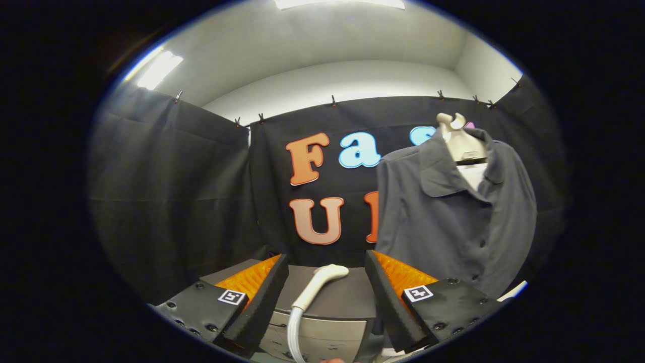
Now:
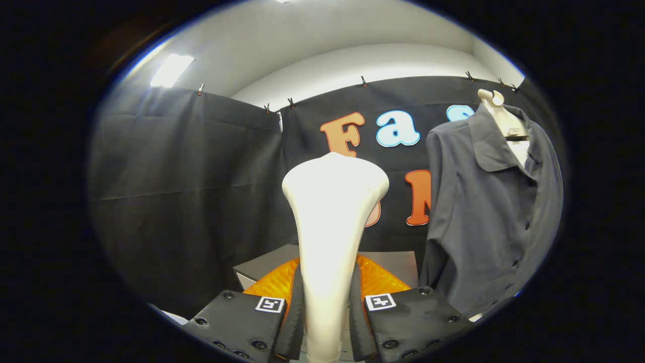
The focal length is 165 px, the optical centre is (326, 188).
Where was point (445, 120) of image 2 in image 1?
[407, 142]
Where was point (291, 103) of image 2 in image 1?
[261, 118]
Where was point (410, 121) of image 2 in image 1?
[373, 143]
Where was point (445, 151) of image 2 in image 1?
[391, 178]
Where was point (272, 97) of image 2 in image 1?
[243, 111]
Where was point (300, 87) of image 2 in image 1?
[271, 103]
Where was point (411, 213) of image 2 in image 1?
[370, 231]
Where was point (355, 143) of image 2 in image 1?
[317, 163]
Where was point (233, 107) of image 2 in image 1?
[205, 118]
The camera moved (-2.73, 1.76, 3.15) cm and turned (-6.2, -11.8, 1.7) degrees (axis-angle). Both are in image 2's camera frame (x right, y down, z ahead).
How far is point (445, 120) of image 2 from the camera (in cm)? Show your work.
Same point in image 1: (407, 142)
Lens distortion: too large to triangulate
Depth by eye ~ 65.7 cm
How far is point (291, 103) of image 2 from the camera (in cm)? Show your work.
Same point in image 1: (261, 118)
Lens distortion: too large to triangulate
Depth by eye ~ 108.4 cm
